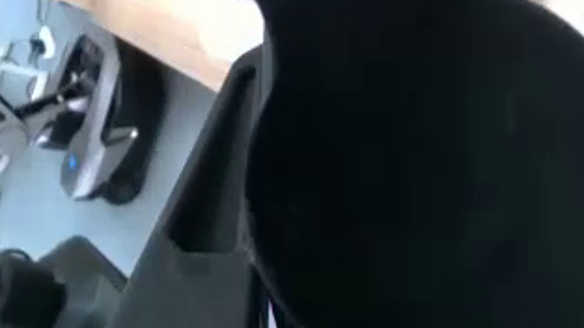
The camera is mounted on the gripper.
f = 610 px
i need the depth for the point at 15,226 Approximately 2.84 m.
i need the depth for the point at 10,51 Approximately 3.24 m.
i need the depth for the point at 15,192 Approximately 2.92 m.
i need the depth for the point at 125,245 Approximately 2.16 m.
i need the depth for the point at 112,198 Approximately 2.16 m.
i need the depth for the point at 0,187 Approximately 3.07 m.
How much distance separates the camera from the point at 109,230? I'd say 2.25 m.
